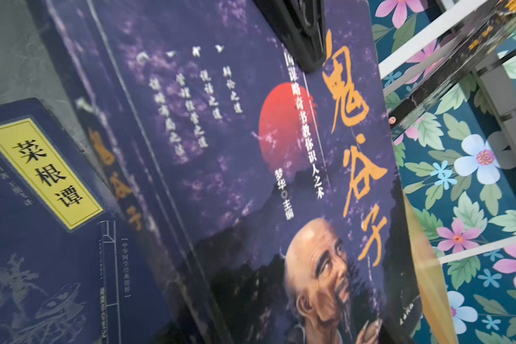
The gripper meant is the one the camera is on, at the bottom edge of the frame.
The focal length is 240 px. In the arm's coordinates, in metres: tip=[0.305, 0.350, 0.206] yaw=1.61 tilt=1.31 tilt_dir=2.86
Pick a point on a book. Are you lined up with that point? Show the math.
Book: at (245, 150)
Going straight down, the gripper lands at: (270, 331)
Error right in the image ≈ -0.040 m
Error up in the image ≈ 0.046 m
Image right, in the arm's axes = (cos(yaw), sin(yaw)) = (cos(1.61), sin(1.61)) = (-0.039, 0.999)
Image up, in the arm's axes = (-sin(yaw), cos(yaw)) = (-0.999, -0.039)
Move = error right * image right + error up * image up = -0.040 * (-0.039, 0.999) + 0.046 * (-0.999, -0.039) = (-0.044, -0.042) m
Goal = tip + move = (0.305, 0.350) + (-0.044, -0.042) = (0.261, 0.308) m
Length of the move = sqrt((-0.044)^2 + (-0.042)^2) = 0.061 m
Lined up (within 0.02 m)? 0.061 >= 0.02, so no
